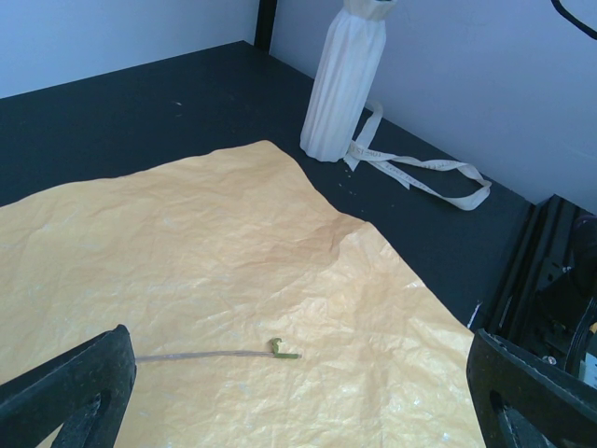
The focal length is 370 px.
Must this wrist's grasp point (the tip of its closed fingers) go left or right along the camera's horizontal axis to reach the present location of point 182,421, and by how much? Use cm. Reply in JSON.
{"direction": "left", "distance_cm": 9.9}

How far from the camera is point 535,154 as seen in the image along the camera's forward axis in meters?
0.671

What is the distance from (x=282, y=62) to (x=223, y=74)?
0.530 feet

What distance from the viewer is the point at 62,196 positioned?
0.430 metres

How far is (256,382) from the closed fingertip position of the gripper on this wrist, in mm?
271

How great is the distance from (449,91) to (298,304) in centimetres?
54.2

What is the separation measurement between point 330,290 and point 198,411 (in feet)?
0.599

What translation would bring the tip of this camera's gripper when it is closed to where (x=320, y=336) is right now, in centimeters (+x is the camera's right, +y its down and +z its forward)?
(2.0, 8.2, 28.7)

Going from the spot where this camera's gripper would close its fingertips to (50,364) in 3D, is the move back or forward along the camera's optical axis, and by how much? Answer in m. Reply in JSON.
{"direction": "back", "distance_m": 0.024}

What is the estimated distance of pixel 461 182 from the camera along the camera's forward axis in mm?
646

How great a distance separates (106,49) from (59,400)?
2.293ft

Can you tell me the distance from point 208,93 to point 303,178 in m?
0.268

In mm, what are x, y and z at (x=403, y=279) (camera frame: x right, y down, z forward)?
(125, 64, 445)

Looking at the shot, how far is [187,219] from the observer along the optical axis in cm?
44.8

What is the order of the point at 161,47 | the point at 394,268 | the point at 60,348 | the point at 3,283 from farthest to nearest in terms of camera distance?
the point at 161,47 > the point at 394,268 > the point at 3,283 > the point at 60,348

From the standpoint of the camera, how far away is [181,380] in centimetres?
32.5

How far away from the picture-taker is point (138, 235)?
16.45 inches

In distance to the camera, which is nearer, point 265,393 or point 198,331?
point 265,393

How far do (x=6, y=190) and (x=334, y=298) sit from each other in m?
0.400

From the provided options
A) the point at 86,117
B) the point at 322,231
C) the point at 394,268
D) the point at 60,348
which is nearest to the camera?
the point at 60,348

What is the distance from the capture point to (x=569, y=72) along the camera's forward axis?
58.7cm

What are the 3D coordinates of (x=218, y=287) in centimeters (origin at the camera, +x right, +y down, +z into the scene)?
(-8.8, 6.6, 39.5)

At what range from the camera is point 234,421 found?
312 millimetres

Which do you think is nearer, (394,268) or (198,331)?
(198,331)

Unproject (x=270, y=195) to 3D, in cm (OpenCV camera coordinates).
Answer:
(-4.1, -4.3, 50.8)

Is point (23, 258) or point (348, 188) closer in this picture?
point (23, 258)

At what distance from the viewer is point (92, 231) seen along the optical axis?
16.00 inches
